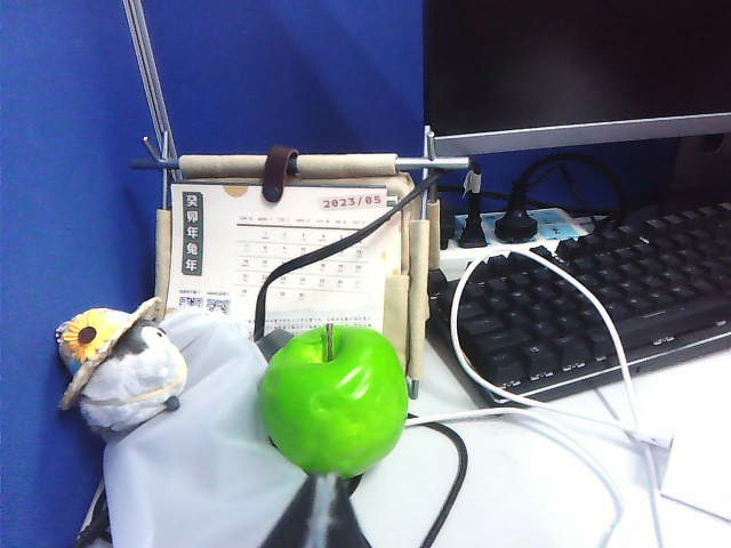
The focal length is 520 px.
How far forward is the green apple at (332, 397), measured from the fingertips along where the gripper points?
5.1 in along the approach axis.
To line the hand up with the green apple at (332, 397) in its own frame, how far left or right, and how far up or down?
The gripper should go 0.5 in left and 3.8 in down.
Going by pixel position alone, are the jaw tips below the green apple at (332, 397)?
Yes.
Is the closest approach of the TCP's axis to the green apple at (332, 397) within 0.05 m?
no
